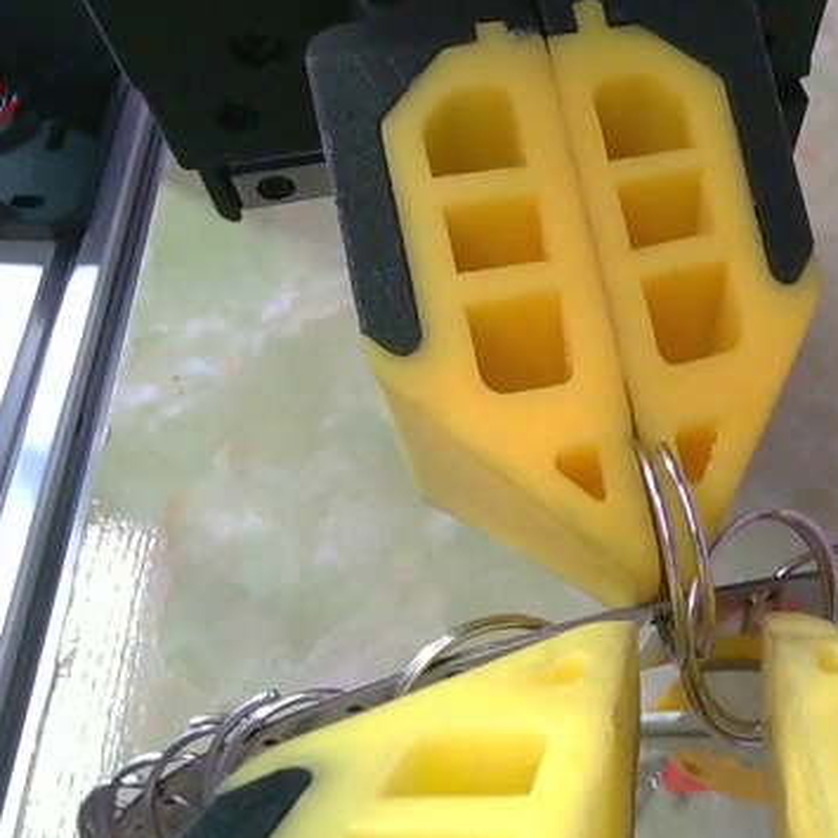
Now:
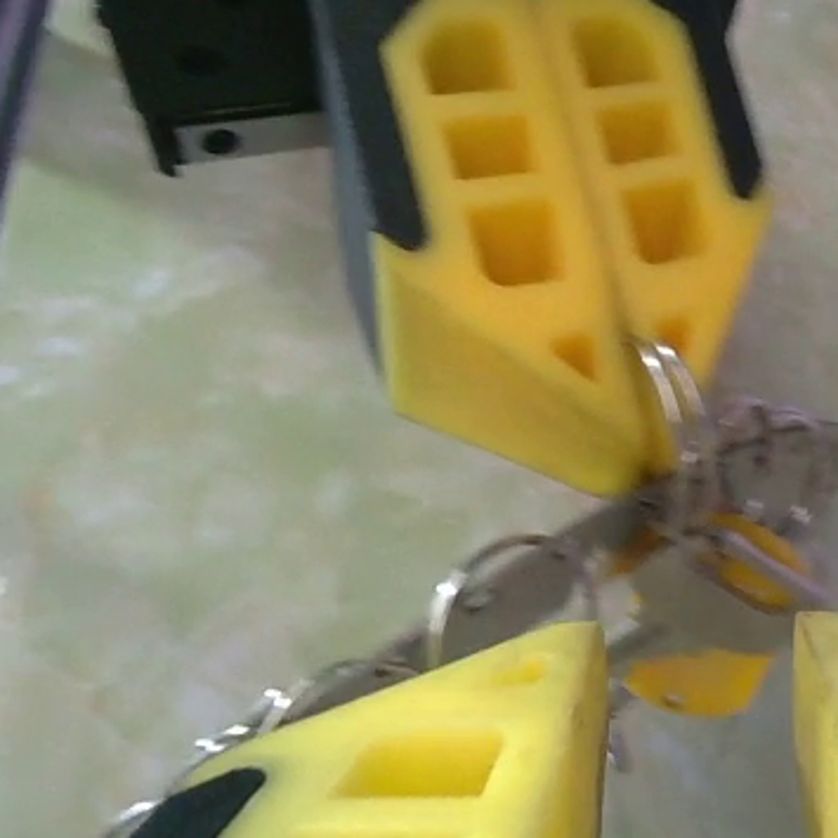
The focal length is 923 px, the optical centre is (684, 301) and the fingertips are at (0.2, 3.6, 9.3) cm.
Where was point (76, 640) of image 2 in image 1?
[205, 655]
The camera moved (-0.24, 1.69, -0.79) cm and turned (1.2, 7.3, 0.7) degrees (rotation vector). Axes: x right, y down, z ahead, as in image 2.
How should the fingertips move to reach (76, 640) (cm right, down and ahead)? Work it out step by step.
Match in image 1: (205, 655)
Lens distortion: small
Corrected for the turn = (205, 655) rotated by (-1.2, -7.3, -0.7) degrees = (44, 714)
Disparity in y = 714 − 640 = 74 px
Pixels from centre = 714 − 301 = 413 px
Depth = (focal length × move down − pixels from centre × move ahead) / disparity = (923 × 1.69 − 413 × (-0.79)) / 74 = (1559.87 − (-326.27)) / 74 = 1886.14 / 74 = 25.5 cm
Right of the camera ≈ -17.0 cm
Down from the camera ≈ 9.5 cm
From the fingertips = (right, down, depth) − fingertips = (-17.0, 9.5, 25.5) − (0.2, 3.6, 9.3) = (-17.2, 5.9, 16.2) cm
Would closing now pinch that exact spot? no
